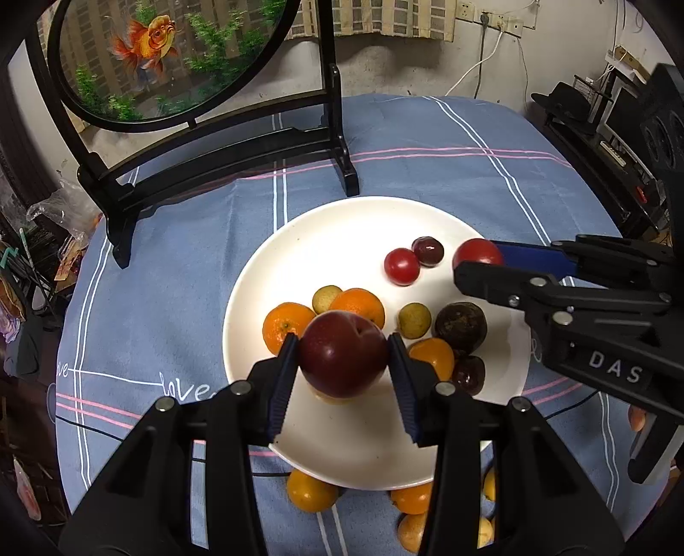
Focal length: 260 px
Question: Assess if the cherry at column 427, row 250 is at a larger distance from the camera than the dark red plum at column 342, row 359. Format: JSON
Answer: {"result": true}

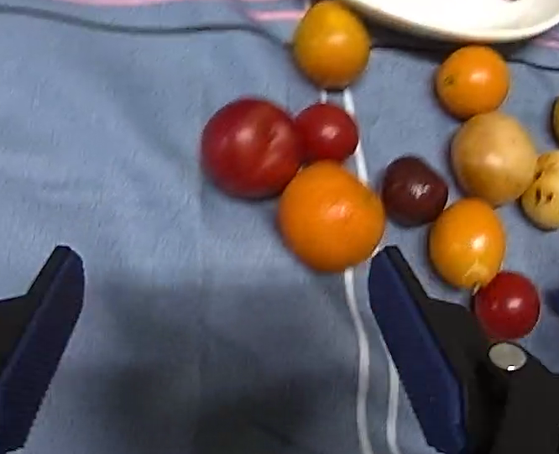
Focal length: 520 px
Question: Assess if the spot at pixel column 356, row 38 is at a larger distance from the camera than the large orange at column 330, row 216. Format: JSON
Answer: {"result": true}

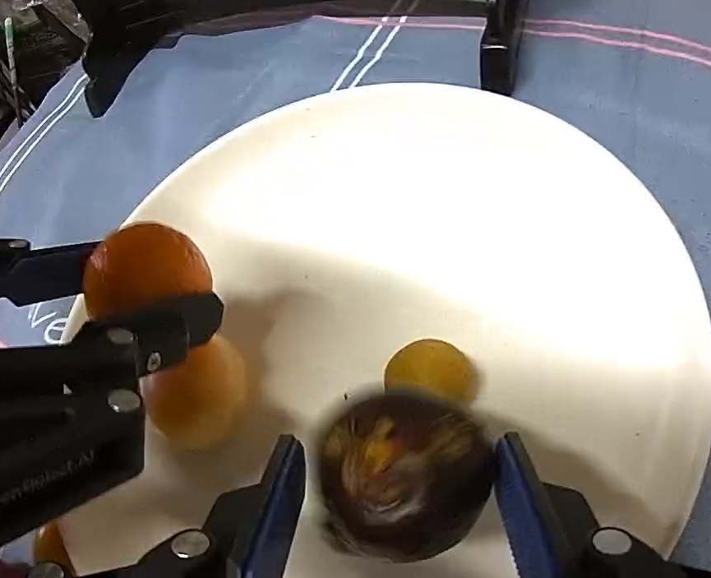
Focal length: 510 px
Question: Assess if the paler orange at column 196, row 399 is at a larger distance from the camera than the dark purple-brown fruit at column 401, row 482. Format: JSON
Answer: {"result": true}

